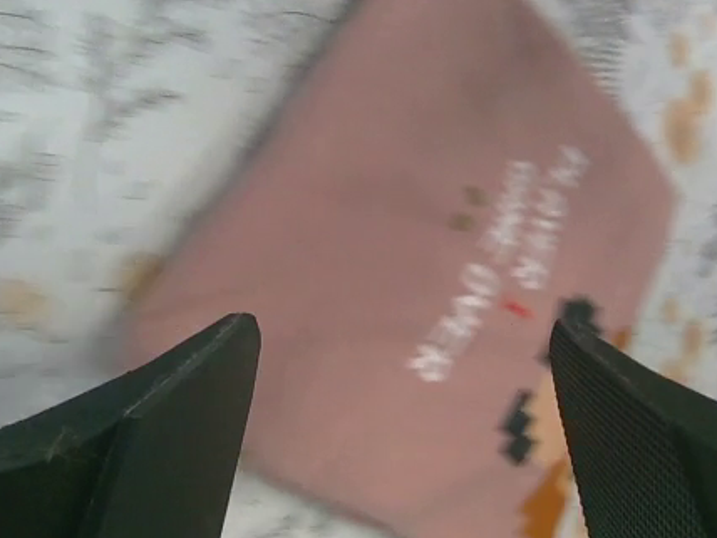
Operator: Looking at this photo, what's the depth of the spot at (327, 287)? Roughly is fine. Write numbers in words.
Robot: twenty-four centimetres
Operator: Looking at this photo, what's the depth of the spot at (396, 431)? Roughly is fine. Write numbers in words.
Robot: twenty-six centimetres
Operator: Looking at this photo, what's the depth of the spot at (478, 17)? Roughly is fine. Write numbers in words.
Robot: twenty-eight centimetres
